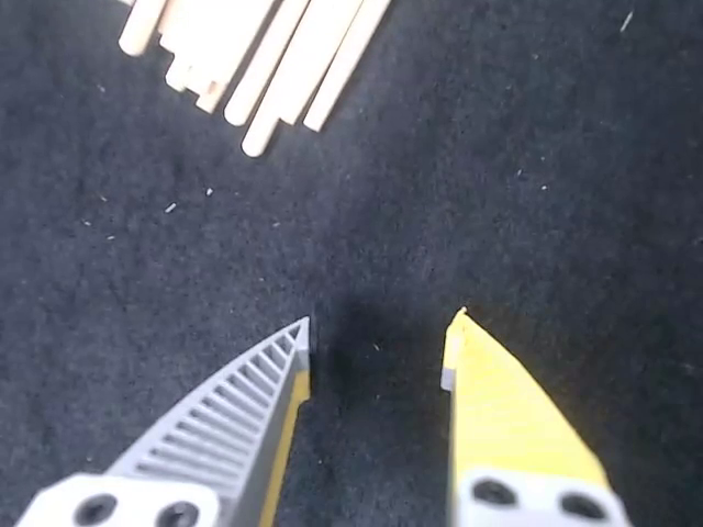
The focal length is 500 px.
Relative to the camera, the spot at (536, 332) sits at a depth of 13 centimeters.
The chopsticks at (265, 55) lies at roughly 13 centimeters from the camera.
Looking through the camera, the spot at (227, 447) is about 9 centimeters away.
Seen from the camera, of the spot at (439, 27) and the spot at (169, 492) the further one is the spot at (439, 27).
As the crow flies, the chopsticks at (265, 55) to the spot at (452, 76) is 5 centimeters.
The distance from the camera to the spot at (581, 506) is 7 centimeters.
